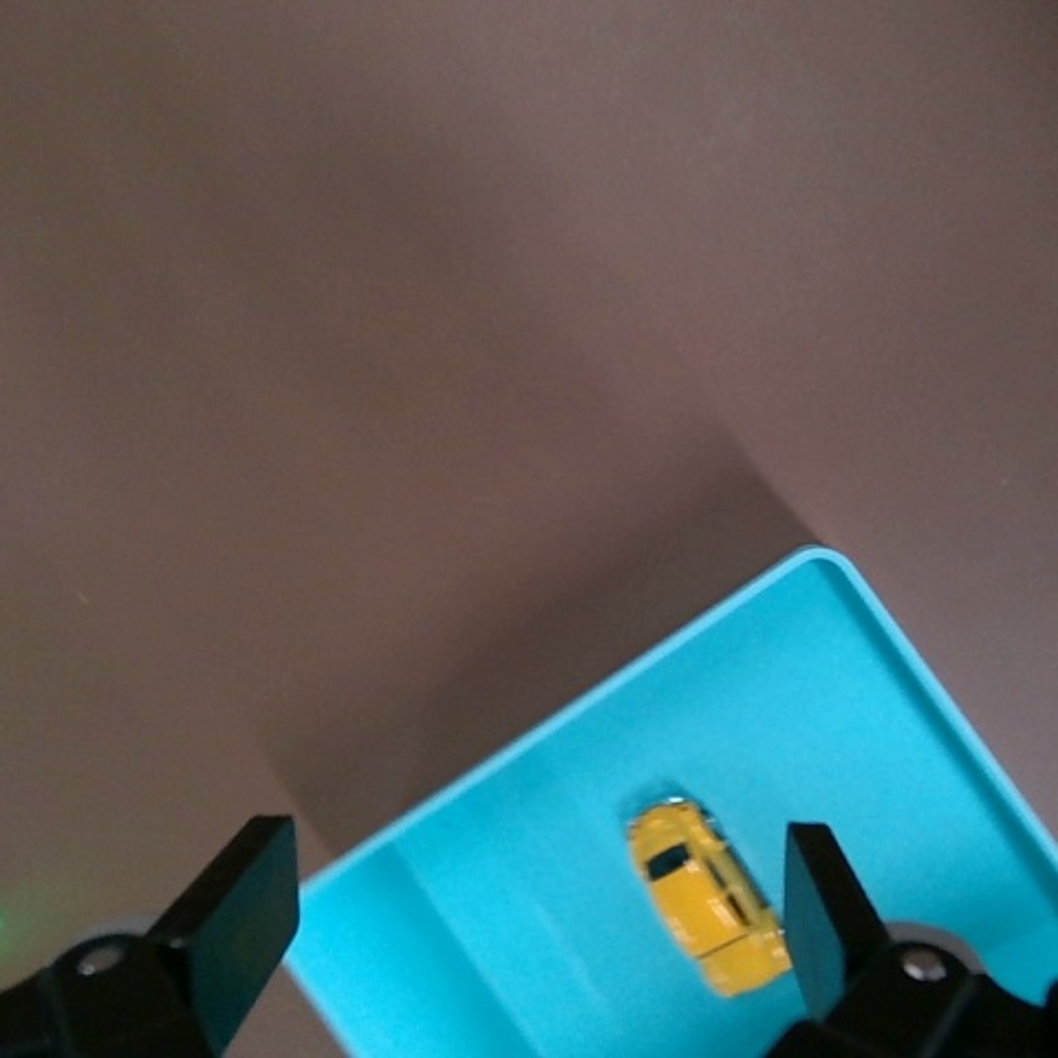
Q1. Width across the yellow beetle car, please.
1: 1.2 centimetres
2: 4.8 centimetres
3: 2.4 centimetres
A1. 2

